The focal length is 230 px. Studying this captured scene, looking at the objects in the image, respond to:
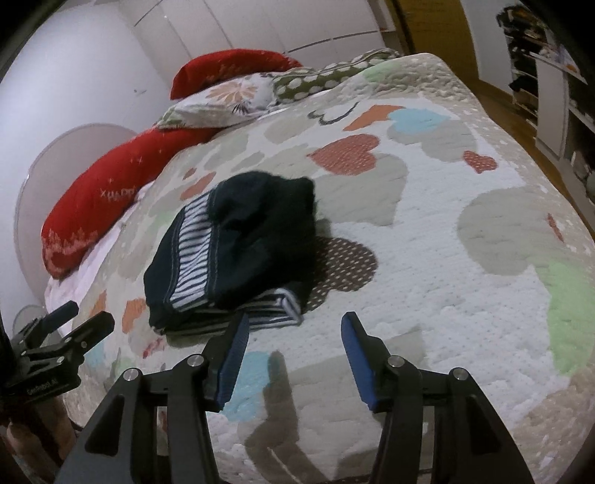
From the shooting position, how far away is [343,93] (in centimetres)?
43.3

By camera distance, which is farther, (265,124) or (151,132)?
(151,132)

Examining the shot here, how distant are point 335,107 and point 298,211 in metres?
0.37

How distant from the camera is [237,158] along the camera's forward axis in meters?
0.42

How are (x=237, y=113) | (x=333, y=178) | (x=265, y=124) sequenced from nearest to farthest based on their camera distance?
(x=333, y=178) < (x=265, y=124) < (x=237, y=113)

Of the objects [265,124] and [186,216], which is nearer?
[186,216]

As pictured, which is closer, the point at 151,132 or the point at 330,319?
the point at 330,319

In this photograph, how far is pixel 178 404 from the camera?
5.3 cm

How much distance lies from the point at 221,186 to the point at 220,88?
28.11 inches

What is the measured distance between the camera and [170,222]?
14.22 inches

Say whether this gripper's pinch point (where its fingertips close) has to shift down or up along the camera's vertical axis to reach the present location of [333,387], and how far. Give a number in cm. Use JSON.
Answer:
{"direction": "down", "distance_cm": 4.0}

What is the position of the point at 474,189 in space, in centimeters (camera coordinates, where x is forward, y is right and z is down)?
(15.7, 16.9, -6.3)

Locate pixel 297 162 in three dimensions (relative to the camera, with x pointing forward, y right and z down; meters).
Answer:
(0.289, 0.005, -0.126)

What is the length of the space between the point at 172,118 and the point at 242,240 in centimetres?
75.3

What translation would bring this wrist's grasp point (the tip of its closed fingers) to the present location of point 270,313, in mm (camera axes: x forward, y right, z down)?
(30, -18, 4)

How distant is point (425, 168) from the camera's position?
19.5cm

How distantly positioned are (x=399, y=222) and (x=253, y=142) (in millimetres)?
385

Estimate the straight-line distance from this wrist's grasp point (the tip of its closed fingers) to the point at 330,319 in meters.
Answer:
0.03

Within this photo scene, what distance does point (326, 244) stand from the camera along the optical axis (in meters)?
0.19

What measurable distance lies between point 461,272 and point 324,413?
0.13 m

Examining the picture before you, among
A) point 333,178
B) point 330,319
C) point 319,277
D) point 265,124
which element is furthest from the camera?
point 265,124

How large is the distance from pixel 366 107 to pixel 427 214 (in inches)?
11.70

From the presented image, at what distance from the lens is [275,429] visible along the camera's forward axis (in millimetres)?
111

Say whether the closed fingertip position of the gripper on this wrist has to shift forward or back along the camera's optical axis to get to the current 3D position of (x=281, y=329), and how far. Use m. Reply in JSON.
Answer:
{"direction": "forward", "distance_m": 0.027}

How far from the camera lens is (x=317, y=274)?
0.17 m

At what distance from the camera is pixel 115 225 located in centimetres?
62.9

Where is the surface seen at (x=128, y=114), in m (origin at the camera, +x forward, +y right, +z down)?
(1.274, -1.411, -1.209)
